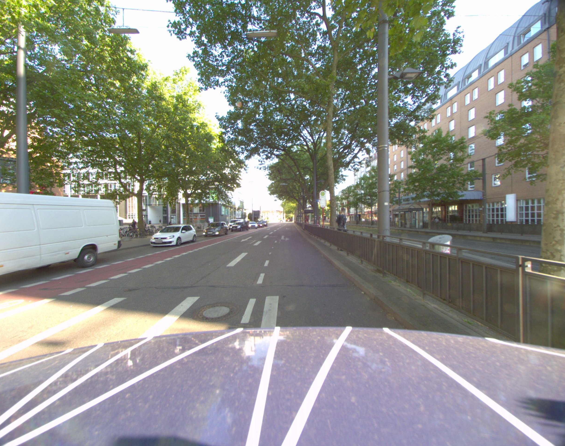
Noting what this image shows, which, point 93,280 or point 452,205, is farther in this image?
point 452,205

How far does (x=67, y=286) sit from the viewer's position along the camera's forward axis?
581 cm

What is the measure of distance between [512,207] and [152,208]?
8084 cm

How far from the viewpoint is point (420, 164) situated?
24.8 m

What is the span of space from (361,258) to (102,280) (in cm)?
790

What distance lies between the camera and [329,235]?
10.7 metres

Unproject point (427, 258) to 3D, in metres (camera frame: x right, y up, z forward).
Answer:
(2.28, -0.56, 3.42)

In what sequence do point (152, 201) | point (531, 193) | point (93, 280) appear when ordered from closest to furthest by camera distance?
point (93, 280) < point (531, 193) < point (152, 201)

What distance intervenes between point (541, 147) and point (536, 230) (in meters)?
5.95

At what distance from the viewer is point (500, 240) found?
13612 millimetres

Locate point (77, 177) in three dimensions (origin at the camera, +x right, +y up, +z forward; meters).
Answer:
(-21.46, 4.77, 21.45)

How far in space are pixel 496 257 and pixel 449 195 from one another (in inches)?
749

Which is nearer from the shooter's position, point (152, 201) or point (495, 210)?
point (495, 210)

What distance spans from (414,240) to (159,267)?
672 inches

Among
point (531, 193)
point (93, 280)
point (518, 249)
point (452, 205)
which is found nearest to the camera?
point (93, 280)

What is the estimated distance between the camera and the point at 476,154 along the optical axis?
33.1 metres

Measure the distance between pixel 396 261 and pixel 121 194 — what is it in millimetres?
30177

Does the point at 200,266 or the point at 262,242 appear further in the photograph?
the point at 262,242

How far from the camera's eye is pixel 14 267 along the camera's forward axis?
5.45 metres

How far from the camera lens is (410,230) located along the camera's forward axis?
23697mm

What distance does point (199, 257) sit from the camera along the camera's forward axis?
33.0 feet

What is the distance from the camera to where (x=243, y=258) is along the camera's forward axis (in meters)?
9.30

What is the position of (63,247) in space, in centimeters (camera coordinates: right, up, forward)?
(-714, -81, 670)
